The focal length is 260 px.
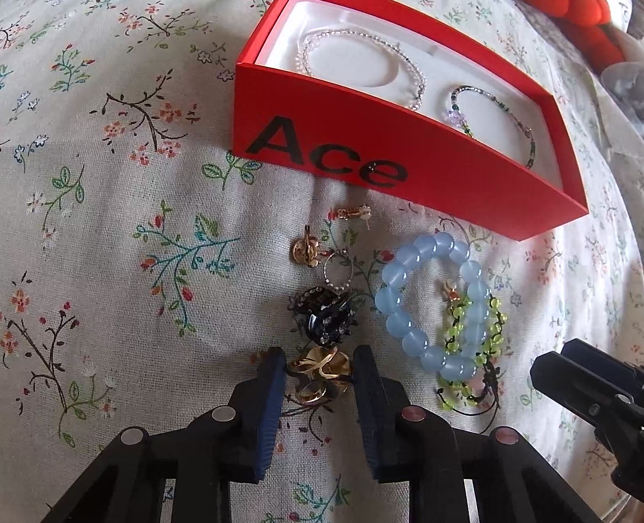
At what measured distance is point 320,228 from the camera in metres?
0.14

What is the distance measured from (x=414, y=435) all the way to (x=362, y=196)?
112 millimetres

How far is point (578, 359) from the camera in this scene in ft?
0.41

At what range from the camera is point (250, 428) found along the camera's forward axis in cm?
7.1

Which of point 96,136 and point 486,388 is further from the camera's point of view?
point 486,388

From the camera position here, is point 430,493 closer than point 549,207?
Yes

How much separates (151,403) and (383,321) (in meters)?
0.11

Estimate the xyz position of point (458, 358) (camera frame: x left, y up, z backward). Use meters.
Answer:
(-0.063, -0.045, -0.127)

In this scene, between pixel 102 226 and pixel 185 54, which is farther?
pixel 185 54

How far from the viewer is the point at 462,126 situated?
12.8cm

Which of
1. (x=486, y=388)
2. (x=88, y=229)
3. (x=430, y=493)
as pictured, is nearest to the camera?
(x=430, y=493)

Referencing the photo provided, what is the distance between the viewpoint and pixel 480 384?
0.13 metres

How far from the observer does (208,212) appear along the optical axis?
125mm

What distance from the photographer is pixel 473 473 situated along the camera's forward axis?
59mm

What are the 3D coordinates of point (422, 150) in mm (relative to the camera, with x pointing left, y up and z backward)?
(-40, 44, -111)

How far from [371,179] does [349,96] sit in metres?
0.05

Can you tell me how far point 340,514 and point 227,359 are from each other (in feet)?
0.29

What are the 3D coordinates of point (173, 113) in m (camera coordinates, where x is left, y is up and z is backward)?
(0.073, 0.074, -0.126)

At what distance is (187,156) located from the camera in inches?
4.94

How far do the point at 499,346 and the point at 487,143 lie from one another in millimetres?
110

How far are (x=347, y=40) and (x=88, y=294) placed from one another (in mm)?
172

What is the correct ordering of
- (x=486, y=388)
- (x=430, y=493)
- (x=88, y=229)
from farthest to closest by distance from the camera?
(x=486, y=388) > (x=88, y=229) > (x=430, y=493)

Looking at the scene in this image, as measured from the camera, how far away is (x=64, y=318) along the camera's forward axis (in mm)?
94
